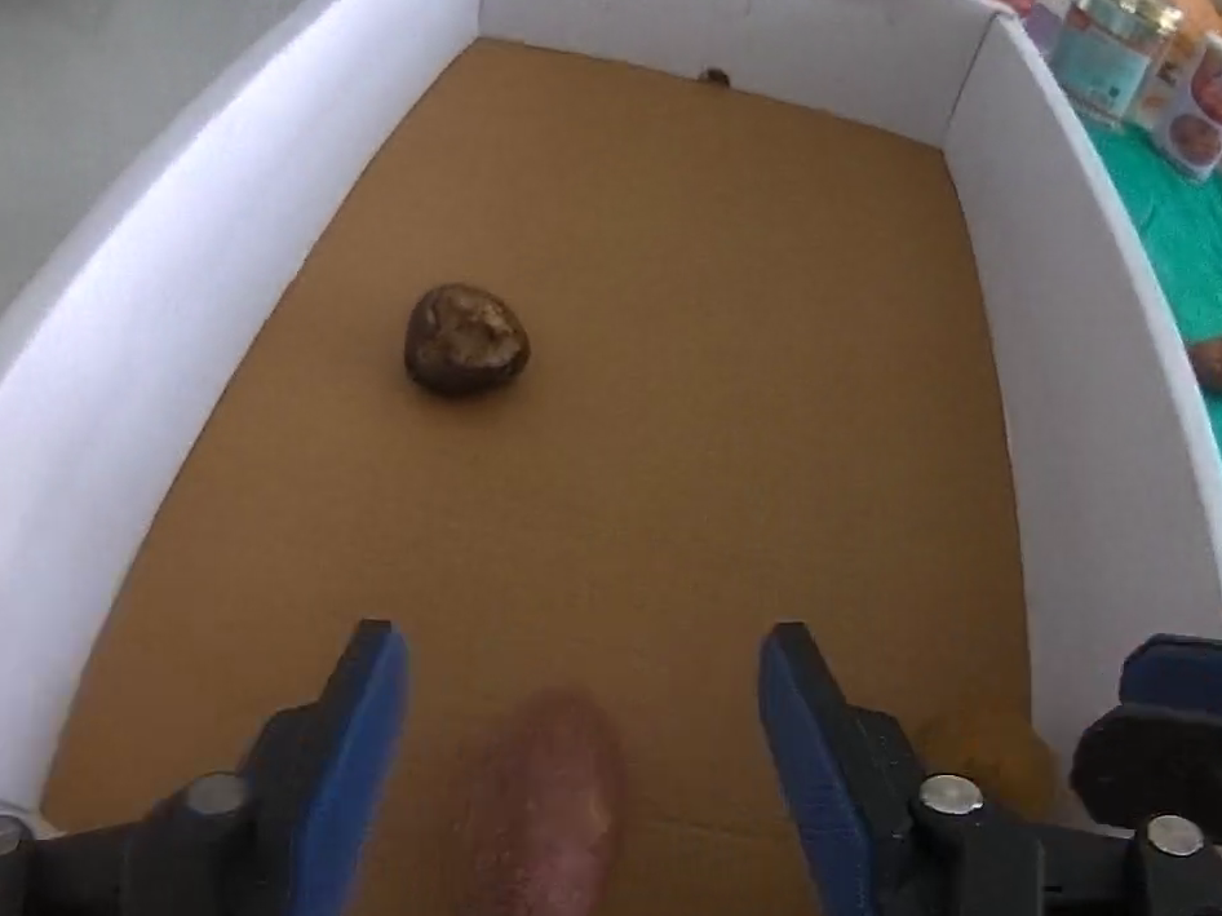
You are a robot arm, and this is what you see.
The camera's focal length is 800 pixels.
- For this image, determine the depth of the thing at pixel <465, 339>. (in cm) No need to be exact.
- Approximately 26 centimetres.
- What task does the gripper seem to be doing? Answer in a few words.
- Picking up produce-like items
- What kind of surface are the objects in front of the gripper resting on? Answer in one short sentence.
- They are resting on a flat brown surface with low white walls around it.
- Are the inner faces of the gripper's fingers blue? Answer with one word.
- Yes
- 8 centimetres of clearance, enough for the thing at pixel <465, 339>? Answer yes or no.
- Yes.
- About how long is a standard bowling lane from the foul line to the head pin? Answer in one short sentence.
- It is 60 feet long, or about 18.3 metres.
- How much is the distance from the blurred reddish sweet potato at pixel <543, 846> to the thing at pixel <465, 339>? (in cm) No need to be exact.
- Approximately 16 centimetres.
